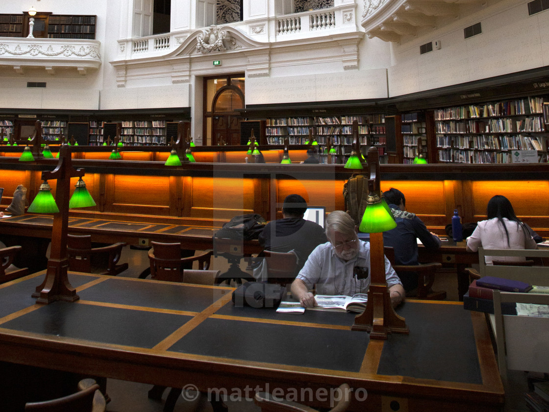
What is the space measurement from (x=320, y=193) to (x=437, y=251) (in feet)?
5.01

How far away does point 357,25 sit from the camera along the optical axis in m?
10.3

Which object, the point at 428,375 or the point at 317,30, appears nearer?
the point at 428,375

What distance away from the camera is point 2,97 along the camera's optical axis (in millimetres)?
14141

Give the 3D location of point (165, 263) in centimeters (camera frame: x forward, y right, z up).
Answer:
(317, -89, -47)

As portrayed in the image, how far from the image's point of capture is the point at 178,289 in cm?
236

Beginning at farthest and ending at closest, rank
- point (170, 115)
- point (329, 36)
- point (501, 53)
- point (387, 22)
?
point (170, 115)
point (329, 36)
point (387, 22)
point (501, 53)

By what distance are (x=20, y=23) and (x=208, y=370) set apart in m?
17.2

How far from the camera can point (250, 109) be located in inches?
452

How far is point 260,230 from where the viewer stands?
3643 mm

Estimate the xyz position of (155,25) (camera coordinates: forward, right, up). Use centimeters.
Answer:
(1482, -451, 687)

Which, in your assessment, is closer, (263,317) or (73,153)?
(263,317)

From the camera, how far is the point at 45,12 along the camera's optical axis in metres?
14.0

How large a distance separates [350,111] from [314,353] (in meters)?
9.52

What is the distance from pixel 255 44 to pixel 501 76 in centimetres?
694

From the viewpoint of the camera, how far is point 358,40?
10305mm

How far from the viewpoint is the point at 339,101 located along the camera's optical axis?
34.1ft

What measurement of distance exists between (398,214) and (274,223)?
1.00m

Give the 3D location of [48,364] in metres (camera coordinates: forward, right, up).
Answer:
(1.62, -0.94, -0.66)

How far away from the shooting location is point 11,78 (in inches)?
559

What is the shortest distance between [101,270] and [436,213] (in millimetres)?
3581

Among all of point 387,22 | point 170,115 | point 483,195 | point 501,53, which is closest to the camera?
point 483,195

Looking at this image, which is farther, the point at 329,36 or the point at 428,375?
the point at 329,36
